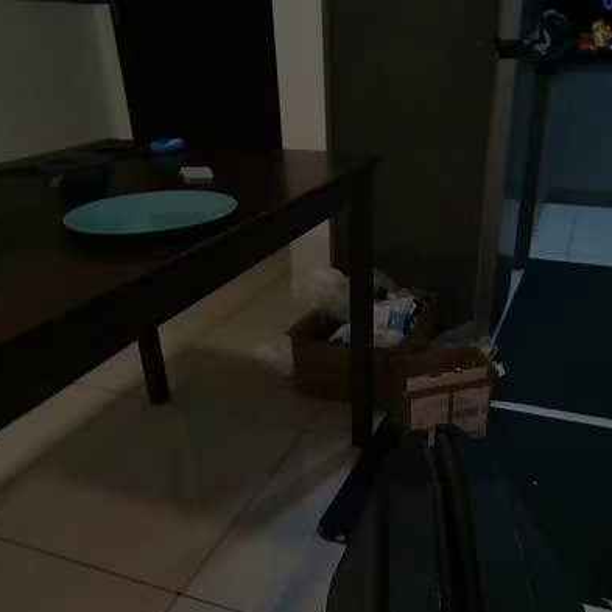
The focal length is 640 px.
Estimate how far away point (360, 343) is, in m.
1.364
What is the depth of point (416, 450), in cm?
9.2
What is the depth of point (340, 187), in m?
1.069
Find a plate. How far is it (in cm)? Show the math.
Location: (137, 214)
Edges: (64, 223), (235, 202)
Span in pixels = √((235 - 64)² + (223 - 202)²) = 172 px
Real span ≈ 20.8 cm
Depth = focal length · real span / span in pixels = 640 · 20.8 / 172 = 77.4 cm
